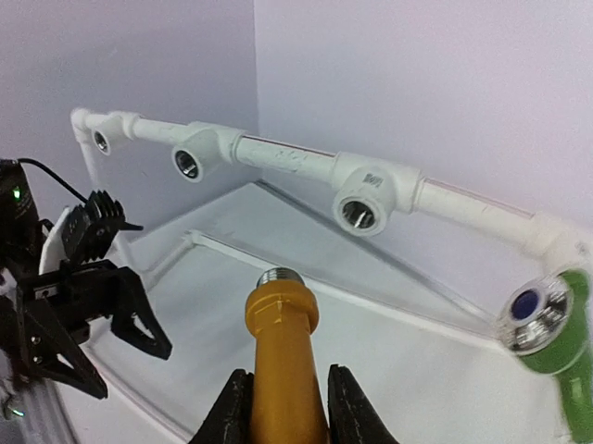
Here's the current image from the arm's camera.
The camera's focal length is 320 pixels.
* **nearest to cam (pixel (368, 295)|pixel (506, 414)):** pixel (506, 414)
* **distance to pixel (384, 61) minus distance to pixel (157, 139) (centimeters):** 22.9
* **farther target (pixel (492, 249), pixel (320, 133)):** pixel (320, 133)
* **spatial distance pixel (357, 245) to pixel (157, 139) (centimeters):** 55.2
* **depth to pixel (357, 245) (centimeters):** 74.6
